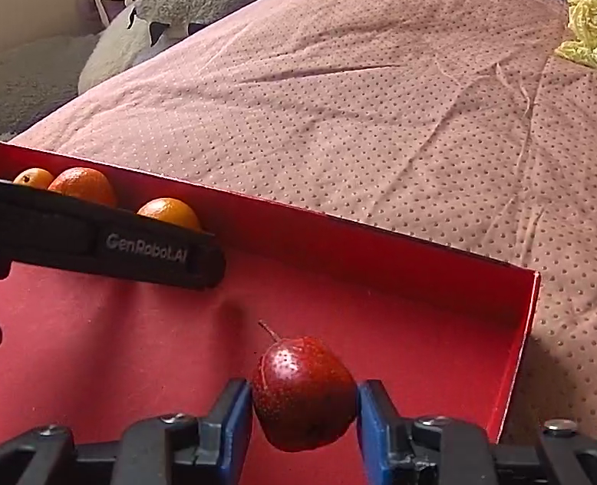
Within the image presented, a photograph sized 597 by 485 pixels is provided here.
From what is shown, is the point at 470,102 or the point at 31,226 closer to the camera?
the point at 31,226

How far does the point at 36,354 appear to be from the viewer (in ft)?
0.82

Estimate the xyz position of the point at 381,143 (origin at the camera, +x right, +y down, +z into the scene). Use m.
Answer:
(0.051, -0.061, 0.350)

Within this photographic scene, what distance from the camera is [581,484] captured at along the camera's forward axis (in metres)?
0.07

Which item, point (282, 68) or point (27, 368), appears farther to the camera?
point (282, 68)

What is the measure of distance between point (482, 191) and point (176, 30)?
700mm

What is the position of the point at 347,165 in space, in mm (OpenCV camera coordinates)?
(29, -46, 337)

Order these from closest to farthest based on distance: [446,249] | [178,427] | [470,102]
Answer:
[178,427] < [446,249] < [470,102]

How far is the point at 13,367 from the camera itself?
0.800ft

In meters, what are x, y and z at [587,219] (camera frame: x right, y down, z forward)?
(0.155, -0.013, 0.281)

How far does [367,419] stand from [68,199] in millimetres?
94

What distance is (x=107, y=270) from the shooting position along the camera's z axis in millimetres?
159

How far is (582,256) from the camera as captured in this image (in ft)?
0.85

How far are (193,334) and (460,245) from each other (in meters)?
0.14

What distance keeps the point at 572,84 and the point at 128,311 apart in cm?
33.1

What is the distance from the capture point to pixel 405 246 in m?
0.24

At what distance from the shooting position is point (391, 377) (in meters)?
0.22

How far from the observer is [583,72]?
37.1 centimetres

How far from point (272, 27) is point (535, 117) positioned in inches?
9.49

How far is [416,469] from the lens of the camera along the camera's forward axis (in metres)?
0.09

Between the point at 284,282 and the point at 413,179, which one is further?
the point at 413,179

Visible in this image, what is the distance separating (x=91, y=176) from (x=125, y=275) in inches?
5.73

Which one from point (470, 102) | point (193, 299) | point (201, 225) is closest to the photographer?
point (193, 299)
